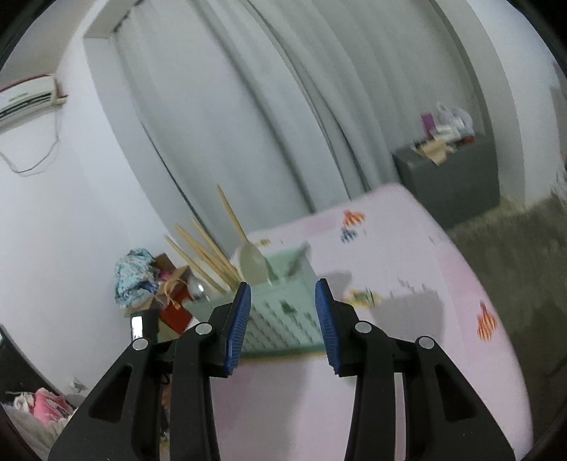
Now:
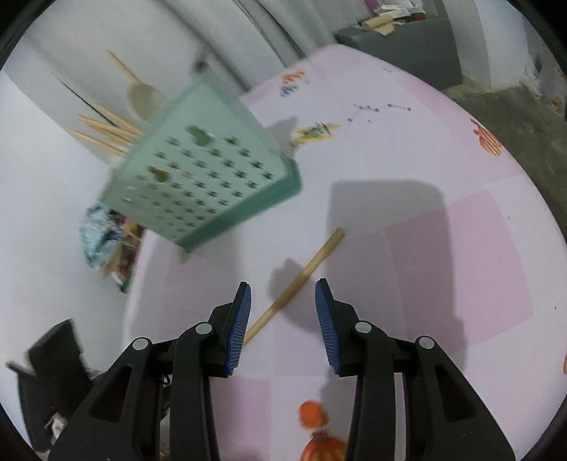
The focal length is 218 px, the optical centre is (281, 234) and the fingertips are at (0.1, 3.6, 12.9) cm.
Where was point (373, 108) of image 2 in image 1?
[411, 286]
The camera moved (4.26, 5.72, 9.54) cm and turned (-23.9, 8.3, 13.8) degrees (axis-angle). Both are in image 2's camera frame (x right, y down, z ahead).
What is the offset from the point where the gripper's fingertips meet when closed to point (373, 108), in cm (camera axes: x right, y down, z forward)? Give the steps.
Match in image 1: (411, 286)
Lens distortion: too large to triangulate
Depth ≈ 20.6 cm
Right of the camera ≈ 10.7 cm
Down from the camera ≈ -14.6 cm
Offset = (right, down, depth) − fingertips = (10.7, -14.6, 20.6) − (0.1, 3.6, 12.9) = (10.6, -18.2, 7.7) cm
Would the fingertips close on that exact spot? no
